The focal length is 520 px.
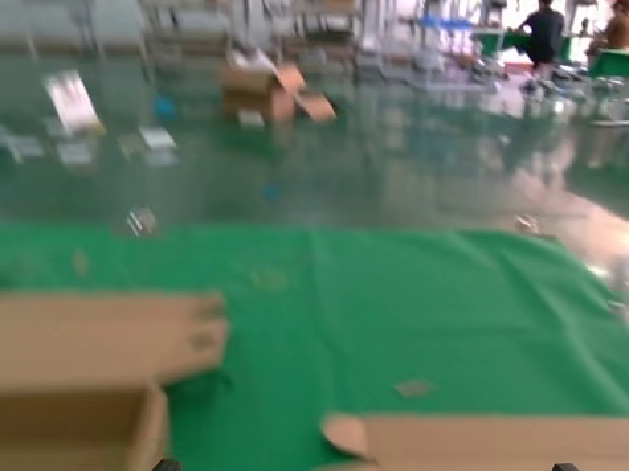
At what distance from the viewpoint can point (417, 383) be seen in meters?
0.475

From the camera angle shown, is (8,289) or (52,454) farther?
(8,289)

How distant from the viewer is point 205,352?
1.463 ft

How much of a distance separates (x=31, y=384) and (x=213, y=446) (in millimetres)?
144

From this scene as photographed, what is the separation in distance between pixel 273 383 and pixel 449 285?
277 millimetres

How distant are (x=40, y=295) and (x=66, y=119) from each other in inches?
141.44

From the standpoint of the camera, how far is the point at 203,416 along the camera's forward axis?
0.431 m

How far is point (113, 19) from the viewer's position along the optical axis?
5.077m

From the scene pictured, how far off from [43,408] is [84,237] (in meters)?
0.381

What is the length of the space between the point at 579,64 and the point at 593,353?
18.362 feet

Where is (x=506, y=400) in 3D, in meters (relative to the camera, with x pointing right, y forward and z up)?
(0.174, 0.458, -0.150)

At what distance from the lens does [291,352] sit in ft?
1.679

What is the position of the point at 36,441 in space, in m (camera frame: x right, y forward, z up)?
(-0.211, 0.393, -0.156)

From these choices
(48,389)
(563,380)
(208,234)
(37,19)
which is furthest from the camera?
(37,19)

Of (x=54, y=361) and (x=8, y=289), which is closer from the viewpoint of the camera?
(x=54, y=361)

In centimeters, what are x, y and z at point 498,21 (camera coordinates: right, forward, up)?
(179.8, 503.9, 208.7)

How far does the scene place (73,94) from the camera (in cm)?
386.0

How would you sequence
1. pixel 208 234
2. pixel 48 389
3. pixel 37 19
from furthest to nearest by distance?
pixel 37 19
pixel 208 234
pixel 48 389

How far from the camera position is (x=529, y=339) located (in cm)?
54.1

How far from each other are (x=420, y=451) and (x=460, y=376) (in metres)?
0.113

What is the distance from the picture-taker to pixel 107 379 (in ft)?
1.319

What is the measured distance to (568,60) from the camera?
5234 millimetres

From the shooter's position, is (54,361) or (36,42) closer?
(54,361)
